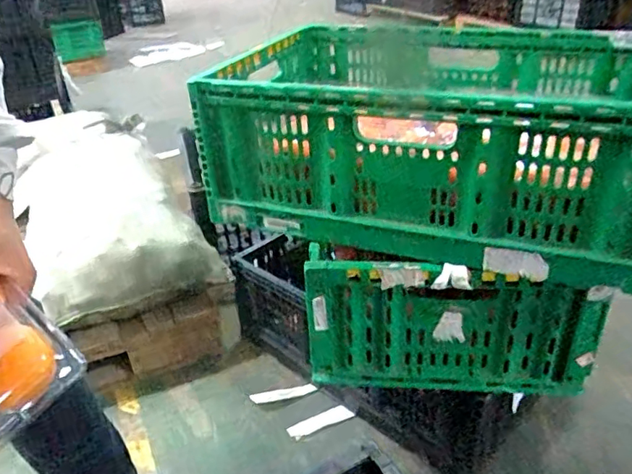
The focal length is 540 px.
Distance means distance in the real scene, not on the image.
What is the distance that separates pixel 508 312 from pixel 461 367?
0.362 ft

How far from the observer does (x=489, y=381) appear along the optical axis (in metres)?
0.74

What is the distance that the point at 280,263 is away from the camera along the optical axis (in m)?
1.14

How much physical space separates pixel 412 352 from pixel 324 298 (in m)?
0.15

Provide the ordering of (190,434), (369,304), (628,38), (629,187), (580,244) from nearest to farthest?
1. (629,187)
2. (580,244)
3. (369,304)
4. (628,38)
5. (190,434)

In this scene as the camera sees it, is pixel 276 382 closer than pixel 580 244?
No

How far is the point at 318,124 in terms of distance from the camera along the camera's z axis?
2.152 feet

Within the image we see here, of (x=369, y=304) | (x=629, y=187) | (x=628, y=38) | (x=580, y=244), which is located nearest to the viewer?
(x=629, y=187)

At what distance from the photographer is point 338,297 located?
2.315 feet

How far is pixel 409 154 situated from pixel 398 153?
0.01 metres

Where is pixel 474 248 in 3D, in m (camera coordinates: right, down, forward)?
(0.187, 0.014, 0.636)

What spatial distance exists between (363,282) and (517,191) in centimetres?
21.4

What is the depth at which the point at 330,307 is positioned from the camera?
71.7cm

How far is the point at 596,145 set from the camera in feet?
1.73

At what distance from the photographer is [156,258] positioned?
1009 millimetres

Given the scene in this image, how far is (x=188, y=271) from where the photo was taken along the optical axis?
1078 mm

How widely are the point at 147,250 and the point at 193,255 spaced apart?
10.4 cm

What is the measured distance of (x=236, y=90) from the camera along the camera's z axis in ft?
2.21

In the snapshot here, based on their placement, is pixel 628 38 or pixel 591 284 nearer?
pixel 591 284

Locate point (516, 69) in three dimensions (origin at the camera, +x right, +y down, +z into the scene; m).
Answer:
(0.321, -0.268, 0.865)

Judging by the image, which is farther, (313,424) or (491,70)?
(313,424)

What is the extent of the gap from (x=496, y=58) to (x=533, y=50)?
59 millimetres

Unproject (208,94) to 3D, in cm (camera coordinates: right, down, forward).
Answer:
(-14.0, -18.5, 69.3)
